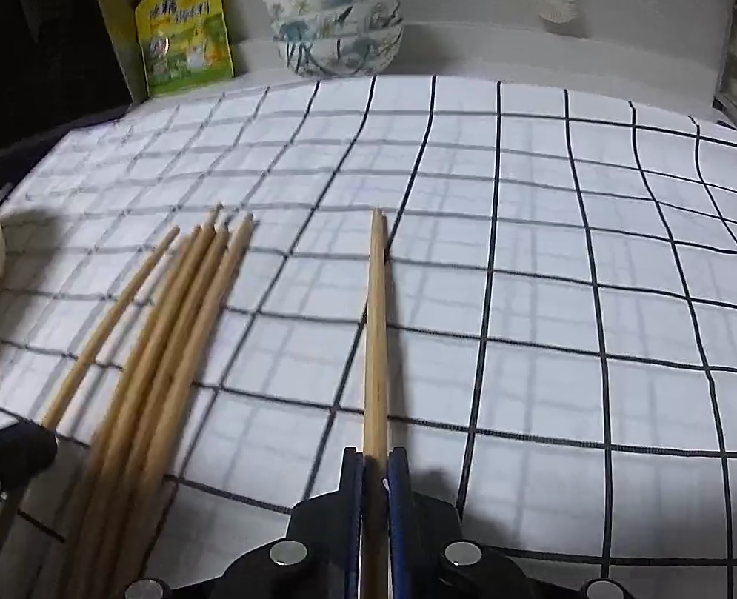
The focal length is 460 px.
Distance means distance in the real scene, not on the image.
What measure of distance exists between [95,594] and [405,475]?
0.113 metres

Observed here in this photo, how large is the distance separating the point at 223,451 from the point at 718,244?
0.257 meters

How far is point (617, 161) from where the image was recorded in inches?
9.92

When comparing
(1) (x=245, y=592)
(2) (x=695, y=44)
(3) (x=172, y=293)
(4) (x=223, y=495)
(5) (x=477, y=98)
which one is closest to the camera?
(1) (x=245, y=592)

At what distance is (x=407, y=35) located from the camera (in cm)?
42.3

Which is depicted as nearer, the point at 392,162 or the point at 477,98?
the point at 392,162

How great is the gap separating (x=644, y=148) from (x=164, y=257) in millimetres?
304

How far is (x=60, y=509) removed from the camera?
0.428 feet

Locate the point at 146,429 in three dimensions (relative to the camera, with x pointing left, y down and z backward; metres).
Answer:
(0.083, 0.046, -0.150)

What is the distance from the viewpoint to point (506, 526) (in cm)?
11.7

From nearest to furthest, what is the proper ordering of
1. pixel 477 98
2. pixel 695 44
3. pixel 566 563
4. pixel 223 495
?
1. pixel 566 563
2. pixel 223 495
3. pixel 477 98
4. pixel 695 44

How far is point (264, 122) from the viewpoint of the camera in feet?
1.080

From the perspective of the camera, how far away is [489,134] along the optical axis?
0.281 metres

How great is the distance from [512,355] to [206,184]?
0.729 feet

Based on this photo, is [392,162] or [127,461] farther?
[392,162]

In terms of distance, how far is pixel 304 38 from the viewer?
32.7cm

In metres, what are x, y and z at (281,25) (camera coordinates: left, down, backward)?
(0.071, -0.233, -0.329)

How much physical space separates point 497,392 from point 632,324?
0.222ft

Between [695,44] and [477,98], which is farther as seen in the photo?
[695,44]

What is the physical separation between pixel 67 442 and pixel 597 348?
0.710 feet

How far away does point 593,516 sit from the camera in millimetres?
113

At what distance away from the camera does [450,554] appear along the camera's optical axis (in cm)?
7.1

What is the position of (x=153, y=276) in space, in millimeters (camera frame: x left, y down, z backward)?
(112, -15, -220)
